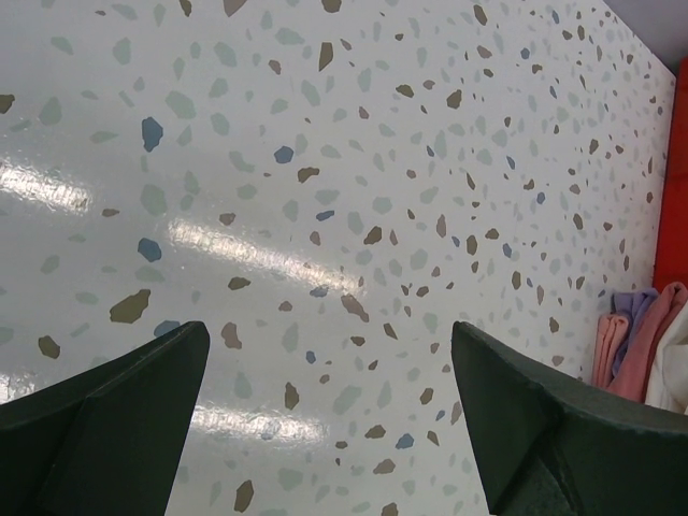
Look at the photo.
Compare the depth of point column 246, row 84 and point column 429, row 91; which is closer to the camera?
Options: point column 246, row 84 | point column 429, row 91
Answer:
point column 246, row 84
Compare the depth of point column 22, row 242 and point column 381, row 405; which is closer to the camera?
Options: point column 381, row 405 | point column 22, row 242
Answer:
point column 22, row 242
Compare the depth of point column 462, row 343 and point column 108, row 33; which is closer to the camera?
Options: point column 108, row 33 | point column 462, row 343
Answer:
point column 462, row 343
i need the depth for point column 122, row 208
Options: 98.9 centimetres | 25.2 centimetres | 49.9 centimetres
Answer:
25.2 centimetres
How far off is point column 22, row 242 from point column 246, row 84?
Options: 2.0 centimetres | 17.0 centimetres | 8.3 centimetres | 4.0 centimetres
Answer:
17.0 centimetres
How far is point column 381, row 405 to point column 122, row 208?
Options: 33.5 centimetres | 23.7 centimetres
Answer:
23.7 centimetres
